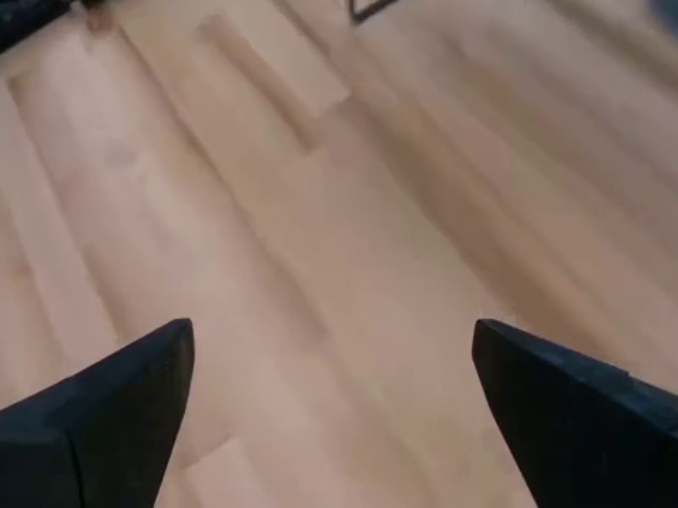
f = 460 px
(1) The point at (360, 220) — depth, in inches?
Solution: 14.0
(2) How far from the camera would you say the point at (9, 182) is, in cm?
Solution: 40.9
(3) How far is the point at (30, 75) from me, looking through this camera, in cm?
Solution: 45.7
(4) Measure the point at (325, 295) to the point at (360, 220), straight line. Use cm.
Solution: 6.4
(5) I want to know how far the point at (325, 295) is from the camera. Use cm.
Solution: 33.6
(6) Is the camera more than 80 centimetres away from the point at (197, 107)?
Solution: no
